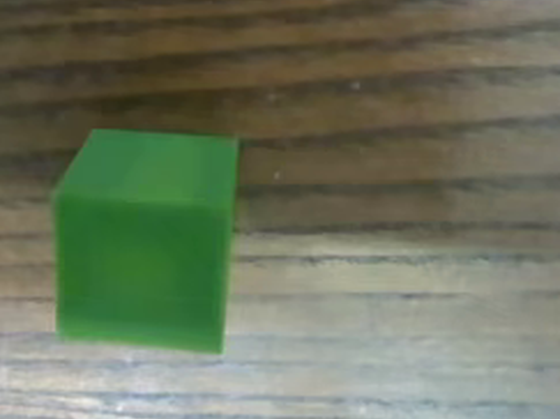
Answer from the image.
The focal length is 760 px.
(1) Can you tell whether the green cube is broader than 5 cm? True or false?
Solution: false
